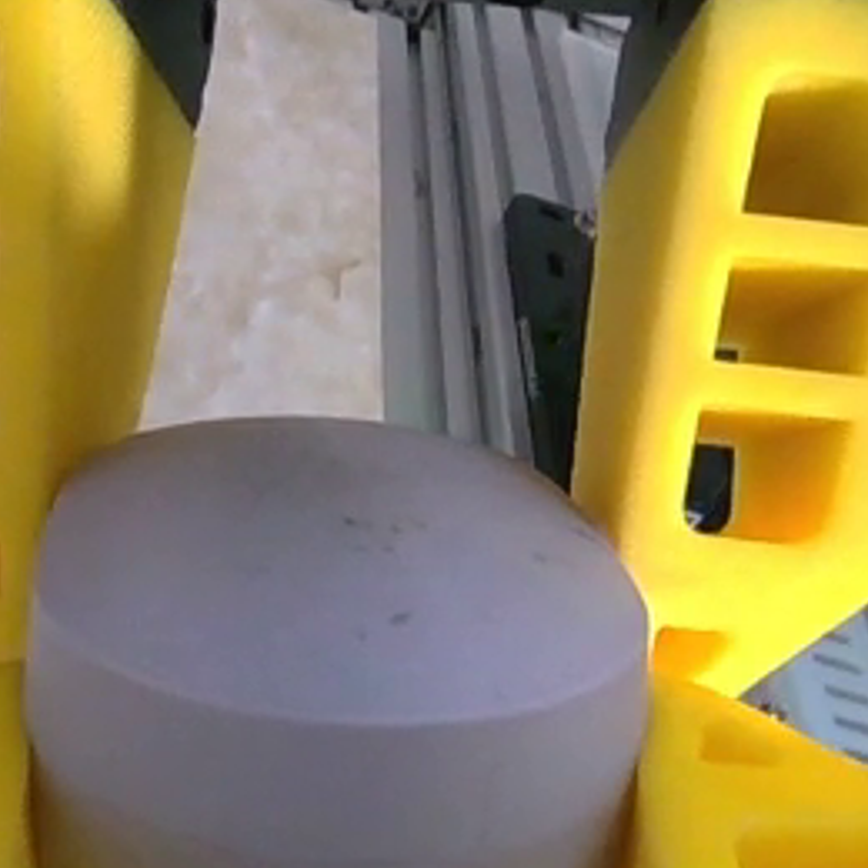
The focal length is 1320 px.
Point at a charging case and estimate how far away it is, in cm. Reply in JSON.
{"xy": [342, 809], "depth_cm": 6.8}
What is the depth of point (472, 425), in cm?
44.3
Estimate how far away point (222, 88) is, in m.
0.530
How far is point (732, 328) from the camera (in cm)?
10.5
